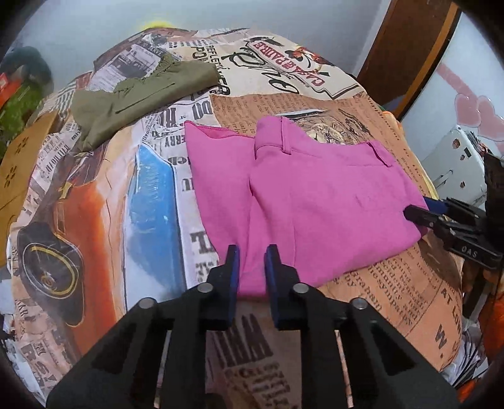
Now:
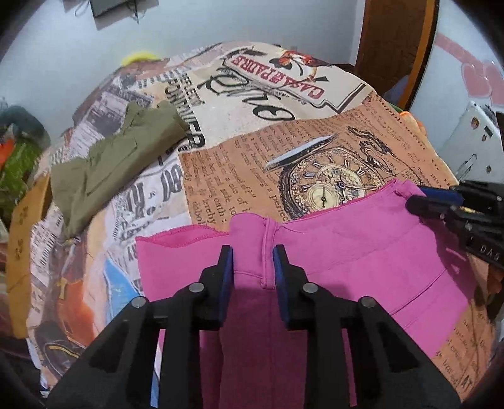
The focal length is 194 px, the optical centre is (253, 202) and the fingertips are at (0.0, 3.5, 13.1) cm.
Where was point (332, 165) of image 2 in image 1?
[323, 124]
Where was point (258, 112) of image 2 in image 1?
[273, 83]
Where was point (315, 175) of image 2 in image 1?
[311, 127]
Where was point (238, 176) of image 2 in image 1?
[255, 117]
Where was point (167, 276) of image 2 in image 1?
[209, 153]
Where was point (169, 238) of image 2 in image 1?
[208, 131]
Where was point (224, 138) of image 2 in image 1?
[245, 93]
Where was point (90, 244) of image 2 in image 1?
[109, 152]
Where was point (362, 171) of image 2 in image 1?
[345, 133]
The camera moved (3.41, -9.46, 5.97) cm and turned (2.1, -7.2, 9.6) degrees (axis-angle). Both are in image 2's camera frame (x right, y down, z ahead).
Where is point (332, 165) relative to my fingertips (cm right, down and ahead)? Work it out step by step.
Match in image 1: (323, 124)
Lens distortion: too large to triangulate
Estimated depth ≈ 21.3 cm
Right of the camera ≈ 9.4 cm
Down from the camera ≈ -4.3 cm
From the fingertips = (right, down, depth) - fingertips = (9.4, -4.3, 21.3) - (0.0, 3.5, 13.1) = (9.4, -7.8, 8.2) cm
Is that point where the fingertips would close? no
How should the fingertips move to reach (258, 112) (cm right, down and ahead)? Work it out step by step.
Match in image 1: (273, 83)
Lens distortion: too large to triangulate
Estimated depth ≈ 27.9 cm
Right of the camera ≈ 0.9 cm
Down from the camera ≈ -14.1 cm
From the fingertips = (right, down, depth) - fingertips = (0.9, -14.1, 27.9) - (0.0, 3.5, 13.1) = (0.9, -17.6, 14.8) cm
Is that point where the fingertips would close? no
